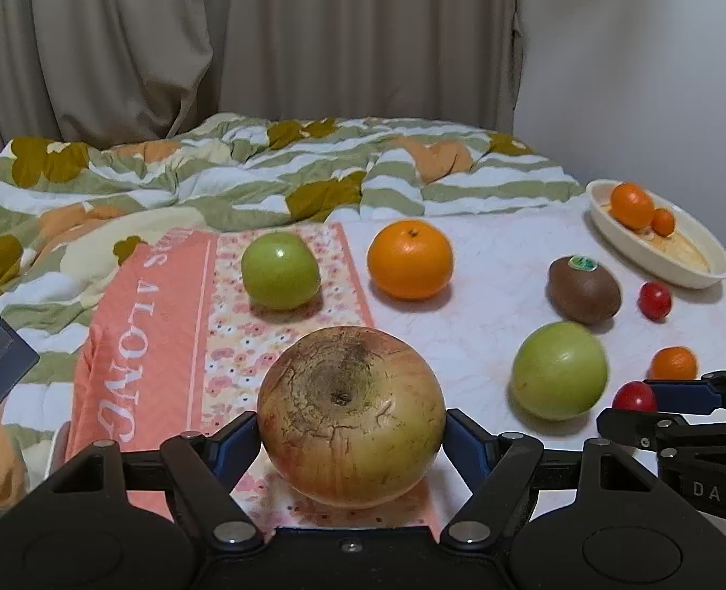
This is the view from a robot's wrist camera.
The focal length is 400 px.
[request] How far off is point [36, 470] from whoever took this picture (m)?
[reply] 0.343 meters.
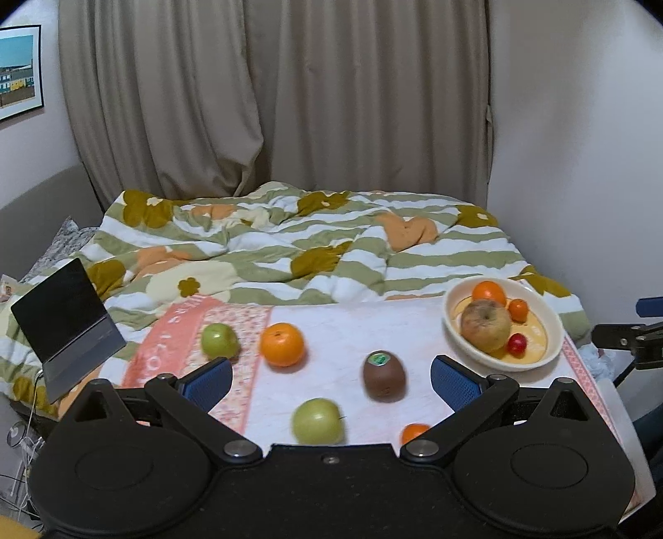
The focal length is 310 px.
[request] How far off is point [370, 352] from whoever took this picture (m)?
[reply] 0.410 meters.
